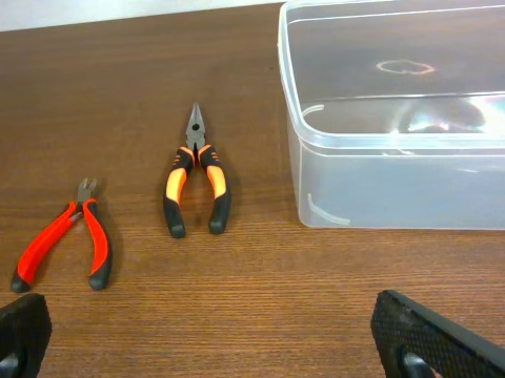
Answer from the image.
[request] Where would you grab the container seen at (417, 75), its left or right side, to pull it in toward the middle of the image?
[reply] Left
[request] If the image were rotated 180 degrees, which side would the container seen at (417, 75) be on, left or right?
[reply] Left
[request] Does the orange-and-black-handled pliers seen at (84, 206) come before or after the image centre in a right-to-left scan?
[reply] After
